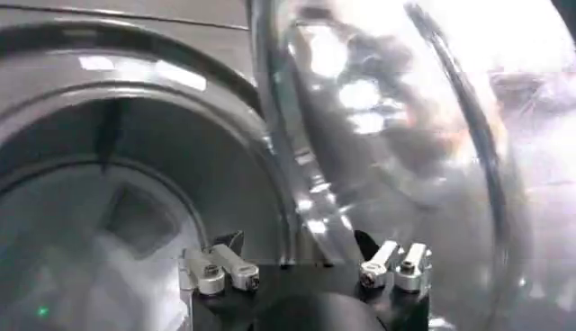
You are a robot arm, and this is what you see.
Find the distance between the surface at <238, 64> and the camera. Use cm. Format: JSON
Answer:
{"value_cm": 59.1}
